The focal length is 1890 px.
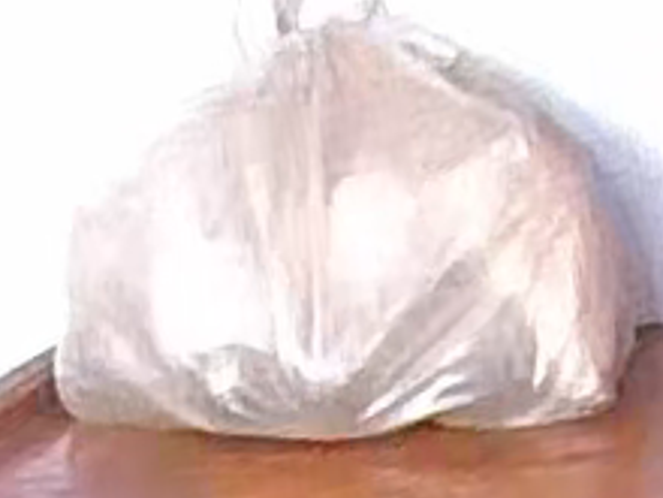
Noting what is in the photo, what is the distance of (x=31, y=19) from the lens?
1.242 metres

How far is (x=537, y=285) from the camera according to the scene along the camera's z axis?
0.783 meters

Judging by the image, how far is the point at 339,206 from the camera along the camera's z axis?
0.790 metres

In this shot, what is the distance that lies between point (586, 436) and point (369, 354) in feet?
0.323

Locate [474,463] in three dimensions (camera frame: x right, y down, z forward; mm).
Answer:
(58, 87, 774)

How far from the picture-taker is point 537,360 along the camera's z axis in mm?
783

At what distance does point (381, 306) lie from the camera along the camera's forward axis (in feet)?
2.552

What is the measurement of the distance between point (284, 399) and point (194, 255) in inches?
3.77

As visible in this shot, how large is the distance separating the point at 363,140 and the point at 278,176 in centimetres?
3.9

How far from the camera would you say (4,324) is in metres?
1.296

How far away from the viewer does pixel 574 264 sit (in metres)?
0.788

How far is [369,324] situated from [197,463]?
0.092 meters

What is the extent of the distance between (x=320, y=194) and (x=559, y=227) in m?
0.100

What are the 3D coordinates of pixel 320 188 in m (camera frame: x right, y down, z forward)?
(-0.004, -0.025, 0.795)

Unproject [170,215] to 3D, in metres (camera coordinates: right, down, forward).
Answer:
(-0.073, -0.015, 0.858)

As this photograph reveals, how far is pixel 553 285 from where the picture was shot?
2.573ft

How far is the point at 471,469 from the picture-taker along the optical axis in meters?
0.769
